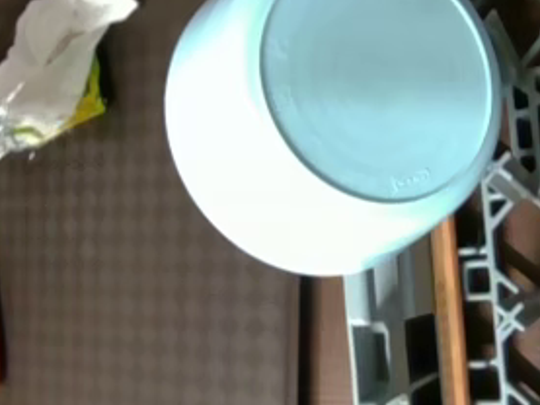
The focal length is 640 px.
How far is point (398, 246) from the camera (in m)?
0.217
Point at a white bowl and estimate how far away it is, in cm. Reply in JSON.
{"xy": [332, 88], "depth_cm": 19.1}
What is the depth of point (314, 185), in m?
0.191
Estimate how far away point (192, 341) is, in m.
0.397
